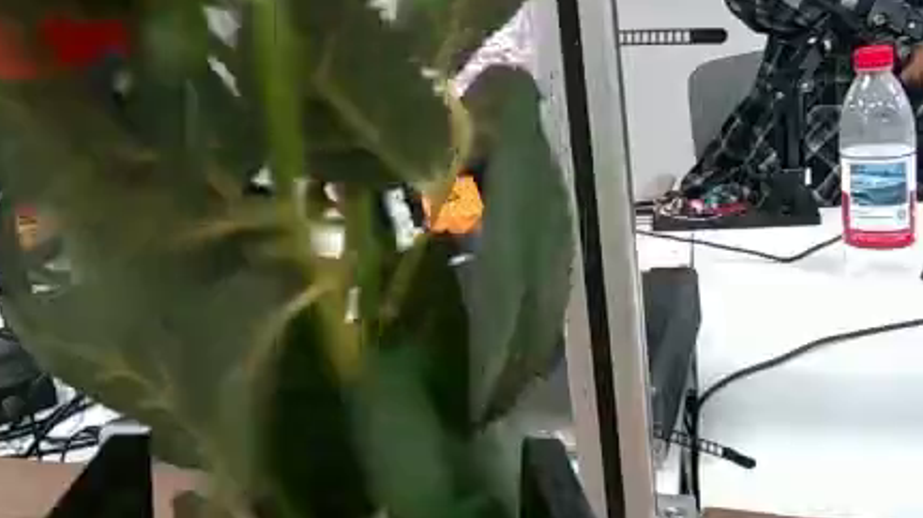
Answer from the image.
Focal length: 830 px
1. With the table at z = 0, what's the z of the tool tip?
approximately 224 mm
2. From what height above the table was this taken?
approximately 301 mm
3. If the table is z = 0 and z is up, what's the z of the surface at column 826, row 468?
approximately 0 mm
